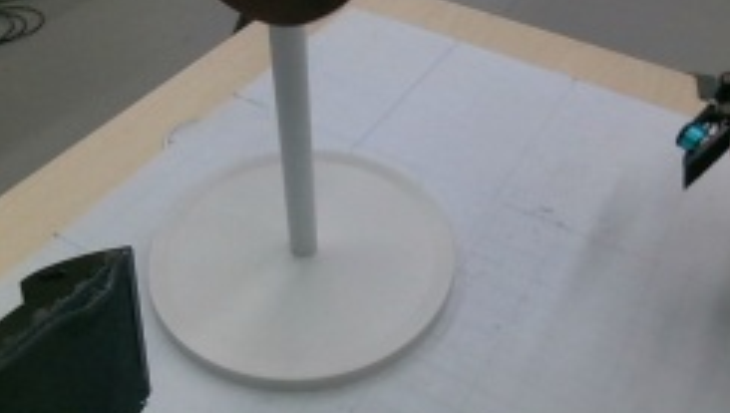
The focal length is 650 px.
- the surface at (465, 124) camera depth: 569 mm
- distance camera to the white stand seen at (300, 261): 444 mm
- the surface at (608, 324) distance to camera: 419 mm
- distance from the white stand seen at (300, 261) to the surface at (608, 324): 210 mm
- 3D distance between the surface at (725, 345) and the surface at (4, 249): 495 mm
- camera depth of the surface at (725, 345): 407 mm
